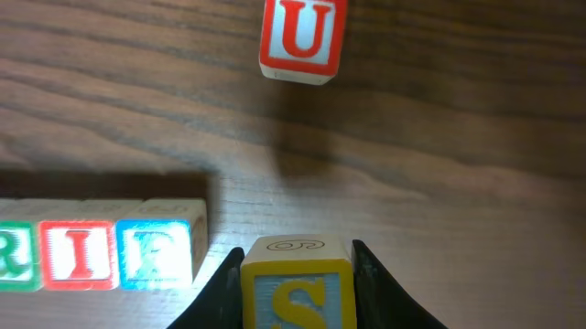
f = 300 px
### i need to know: does the red-edged cube near (78, 245) go farther from the camera or closer to the camera when it's moved to the block near (296, 270)?
closer

### Horizontal direction for moving the block near (296, 270) to the red-edged cube near (78, 245)? (left/right)
left

### Is the red-edged cube near (78, 245) too wide for the jaws at an opening of 5 centimetres? (yes/no)
no

